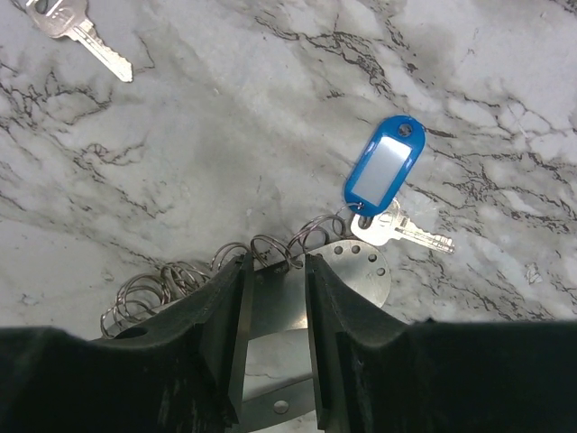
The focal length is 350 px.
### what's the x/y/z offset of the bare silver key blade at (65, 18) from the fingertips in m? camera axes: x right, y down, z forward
(-0.095, -0.109, 0.007)

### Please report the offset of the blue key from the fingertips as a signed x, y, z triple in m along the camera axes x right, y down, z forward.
(0.053, -0.051, 0.012)

